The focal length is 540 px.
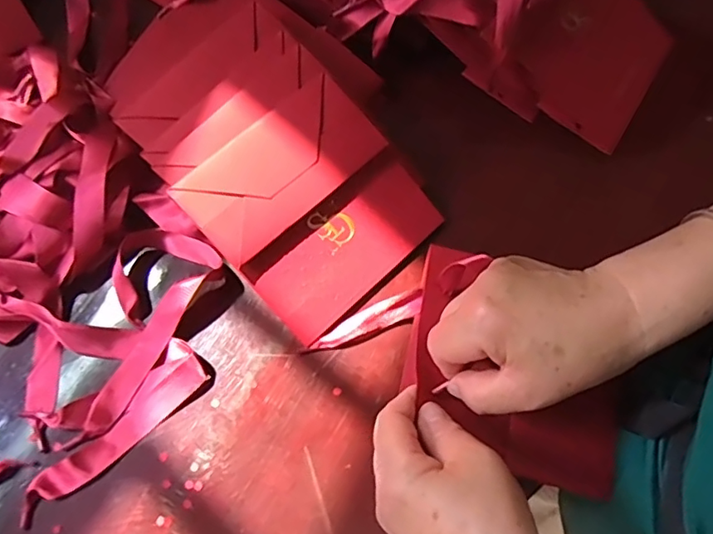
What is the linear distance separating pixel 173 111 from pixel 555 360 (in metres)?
0.30

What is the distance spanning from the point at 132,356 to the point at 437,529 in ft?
0.78

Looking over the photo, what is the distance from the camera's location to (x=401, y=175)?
0.40 m

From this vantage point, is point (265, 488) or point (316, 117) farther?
point (316, 117)

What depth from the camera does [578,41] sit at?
0.44m

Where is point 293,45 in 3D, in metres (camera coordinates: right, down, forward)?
(-0.046, -0.164, 0.401)

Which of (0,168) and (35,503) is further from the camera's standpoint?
(0,168)

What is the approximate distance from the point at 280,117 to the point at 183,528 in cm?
27.4

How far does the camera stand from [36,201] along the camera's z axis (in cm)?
38.9

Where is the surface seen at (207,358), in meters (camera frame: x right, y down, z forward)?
(-0.103, 0.064, 0.377)

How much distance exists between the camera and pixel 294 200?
0.37m

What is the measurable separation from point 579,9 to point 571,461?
0.35 metres

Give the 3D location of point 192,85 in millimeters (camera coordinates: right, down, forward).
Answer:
(-118, -131, 393)

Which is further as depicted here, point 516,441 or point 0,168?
point 0,168

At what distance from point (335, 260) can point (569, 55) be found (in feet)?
0.83

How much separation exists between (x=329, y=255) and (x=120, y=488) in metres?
0.20

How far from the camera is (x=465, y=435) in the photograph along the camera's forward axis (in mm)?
282

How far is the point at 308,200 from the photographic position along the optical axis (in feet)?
1.22

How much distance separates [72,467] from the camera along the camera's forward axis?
34.6cm

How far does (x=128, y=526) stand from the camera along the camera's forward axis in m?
0.33

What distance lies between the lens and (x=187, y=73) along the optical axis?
396mm
